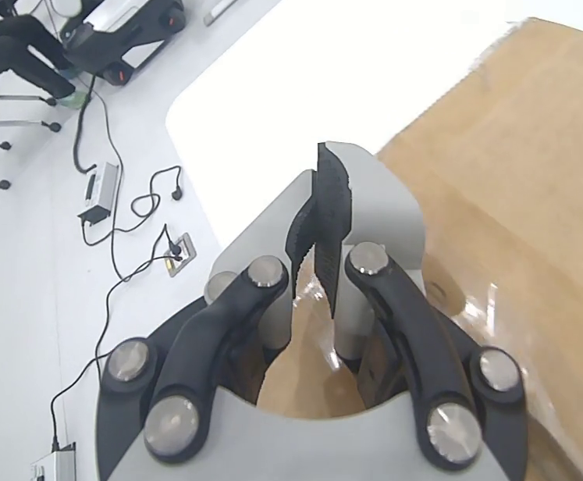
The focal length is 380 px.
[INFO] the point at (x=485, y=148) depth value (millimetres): 120
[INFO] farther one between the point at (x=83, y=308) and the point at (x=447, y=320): point at (x=83, y=308)
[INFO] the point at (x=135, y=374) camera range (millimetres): 74
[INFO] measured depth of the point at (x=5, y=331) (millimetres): 1681
